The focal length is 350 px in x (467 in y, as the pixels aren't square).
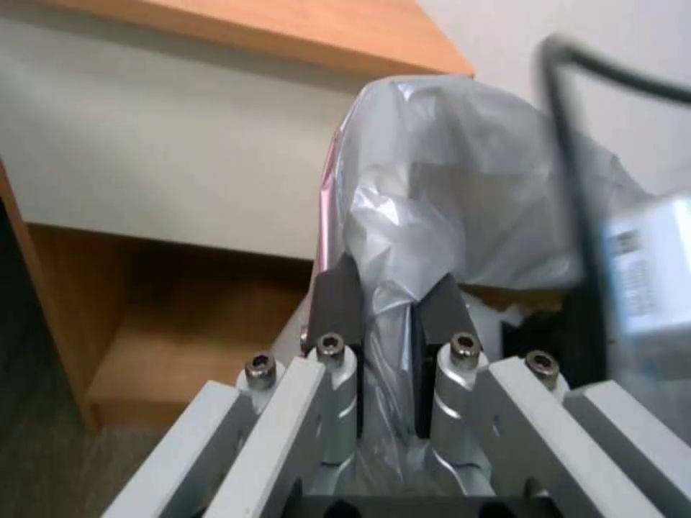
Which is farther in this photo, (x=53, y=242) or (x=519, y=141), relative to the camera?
(x=53, y=242)

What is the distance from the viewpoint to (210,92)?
0.852 feet

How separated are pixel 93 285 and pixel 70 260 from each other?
61 millimetres

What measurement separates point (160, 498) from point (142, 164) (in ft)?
0.910

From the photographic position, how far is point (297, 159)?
11.58 inches

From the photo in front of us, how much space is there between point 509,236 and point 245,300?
51.6 cm

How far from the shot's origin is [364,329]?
0.110 metres

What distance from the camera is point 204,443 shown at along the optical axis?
0.072 meters

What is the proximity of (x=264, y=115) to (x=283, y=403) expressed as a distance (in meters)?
0.227

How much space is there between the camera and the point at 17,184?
11.33 inches

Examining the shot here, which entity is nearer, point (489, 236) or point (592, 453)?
point (592, 453)

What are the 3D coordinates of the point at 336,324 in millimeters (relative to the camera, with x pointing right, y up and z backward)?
(-3, -15, -104)

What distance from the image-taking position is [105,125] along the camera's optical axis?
0.267 metres

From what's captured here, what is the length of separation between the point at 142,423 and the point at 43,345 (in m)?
0.194

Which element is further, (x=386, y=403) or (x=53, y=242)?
(x=53, y=242)

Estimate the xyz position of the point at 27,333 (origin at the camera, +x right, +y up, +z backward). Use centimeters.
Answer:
(-49.7, -9.2, -53.9)

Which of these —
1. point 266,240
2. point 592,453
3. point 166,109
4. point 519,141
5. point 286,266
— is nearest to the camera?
point 592,453

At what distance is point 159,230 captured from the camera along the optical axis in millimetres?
320

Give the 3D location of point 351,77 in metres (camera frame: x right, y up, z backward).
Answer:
(0.003, 0.099, -0.259)

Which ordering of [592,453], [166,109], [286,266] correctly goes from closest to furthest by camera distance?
[592,453] → [166,109] → [286,266]

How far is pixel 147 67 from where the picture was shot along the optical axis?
247mm

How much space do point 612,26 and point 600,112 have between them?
0.385 ft

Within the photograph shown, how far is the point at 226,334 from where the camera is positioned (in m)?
0.548
